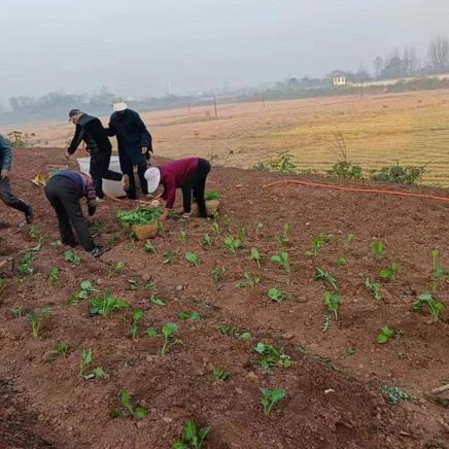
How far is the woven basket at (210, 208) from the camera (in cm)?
709.8
